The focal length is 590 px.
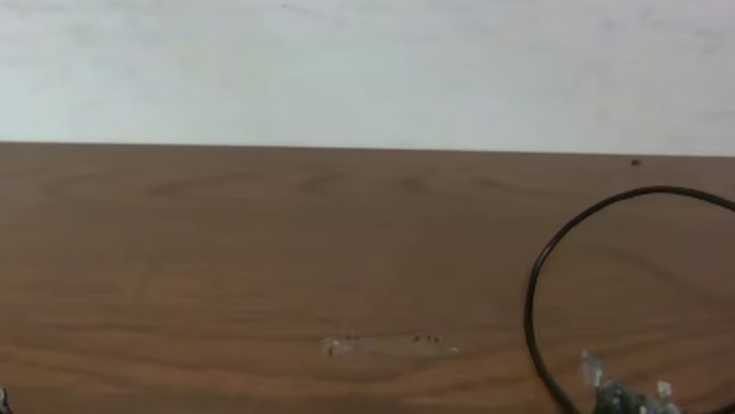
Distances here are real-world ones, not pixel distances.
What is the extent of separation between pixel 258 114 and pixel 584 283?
1.128 ft

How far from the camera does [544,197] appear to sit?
0.557m

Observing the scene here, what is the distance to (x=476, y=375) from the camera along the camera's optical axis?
13.60 inches

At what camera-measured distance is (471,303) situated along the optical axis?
0.407 m

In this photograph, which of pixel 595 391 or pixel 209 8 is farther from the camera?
pixel 209 8

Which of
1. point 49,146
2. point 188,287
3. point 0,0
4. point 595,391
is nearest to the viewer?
point 595,391

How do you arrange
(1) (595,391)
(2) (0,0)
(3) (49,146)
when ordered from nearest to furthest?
1. (1) (595,391)
2. (2) (0,0)
3. (3) (49,146)

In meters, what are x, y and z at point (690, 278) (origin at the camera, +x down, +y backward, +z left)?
(0.053, -0.458, -0.232)

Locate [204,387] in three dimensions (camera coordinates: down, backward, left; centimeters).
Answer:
(10.1, -31.3, 9.1)

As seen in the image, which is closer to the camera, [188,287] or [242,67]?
[188,287]

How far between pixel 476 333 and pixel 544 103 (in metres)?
0.323

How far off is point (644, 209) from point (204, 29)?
433 millimetres

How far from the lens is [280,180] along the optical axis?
546mm

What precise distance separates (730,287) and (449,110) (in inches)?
11.25

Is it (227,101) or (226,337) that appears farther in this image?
(227,101)

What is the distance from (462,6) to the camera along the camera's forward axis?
569mm

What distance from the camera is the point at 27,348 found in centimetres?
32.3

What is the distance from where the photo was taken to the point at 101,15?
537 millimetres

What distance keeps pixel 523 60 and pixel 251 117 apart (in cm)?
27.3

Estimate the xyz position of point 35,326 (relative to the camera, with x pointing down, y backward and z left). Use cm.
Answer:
(7.6, -34.1, 21.0)

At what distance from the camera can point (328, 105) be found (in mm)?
600

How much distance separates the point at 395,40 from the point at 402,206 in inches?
6.66

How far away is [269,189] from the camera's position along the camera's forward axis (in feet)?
1.736
